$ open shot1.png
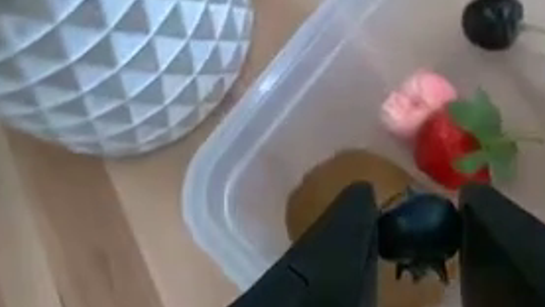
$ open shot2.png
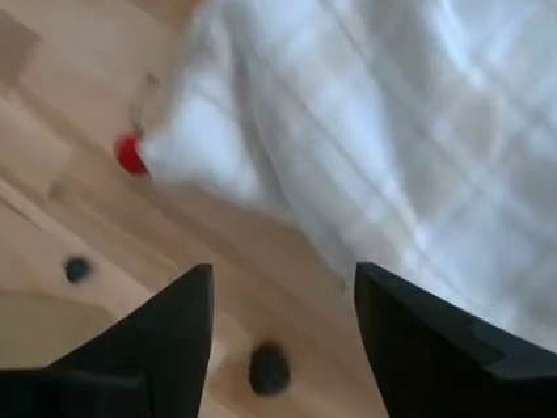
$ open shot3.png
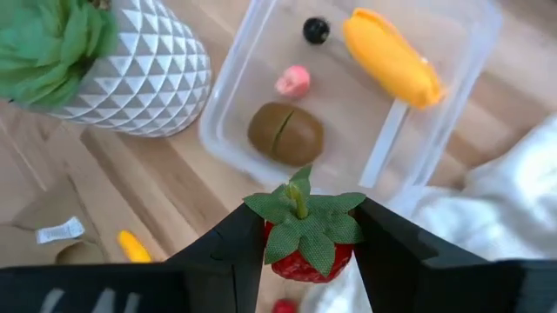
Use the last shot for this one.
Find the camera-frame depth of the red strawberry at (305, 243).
8 cm

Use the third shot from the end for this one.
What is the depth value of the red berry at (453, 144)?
23 cm

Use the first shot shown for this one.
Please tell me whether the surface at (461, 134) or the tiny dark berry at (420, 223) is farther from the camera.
the surface at (461, 134)

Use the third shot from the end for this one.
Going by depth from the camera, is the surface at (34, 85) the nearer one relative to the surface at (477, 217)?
no

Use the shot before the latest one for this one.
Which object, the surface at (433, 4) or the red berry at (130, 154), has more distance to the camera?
the red berry at (130, 154)

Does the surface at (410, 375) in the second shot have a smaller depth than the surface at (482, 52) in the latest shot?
yes

